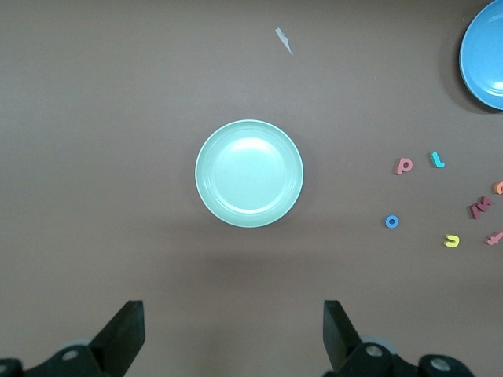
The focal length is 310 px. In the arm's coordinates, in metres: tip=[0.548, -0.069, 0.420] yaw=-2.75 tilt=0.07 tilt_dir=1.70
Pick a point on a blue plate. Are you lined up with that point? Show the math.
Blue plate: at (248, 165)
Spot straight below the gripper: (252, 191)
Offset right in the image ~ -0.006 m
Offset up in the image ~ 0.049 m
Image right, in the arm's axes = (cos(yaw), sin(yaw)) = (cos(-2.75), sin(-2.75)) = (-0.924, -0.382)
Image up, in the arm's axes = (-sin(yaw), cos(yaw)) = (0.382, -0.924)
Move = offset right * image right + offset up * image up = -0.006 * (-0.924, -0.382) + 0.049 * (0.382, -0.924) = (0.024, -0.043) m
New position = tip + move = (0.548, -0.069) + (0.024, -0.043) = (0.572, -0.112) m
Distance to move = sqrt(0.024**2 + (-0.043)**2) = 0.049 m
Lined up (within 0.02 m)? 0.049 >= 0.02, so no
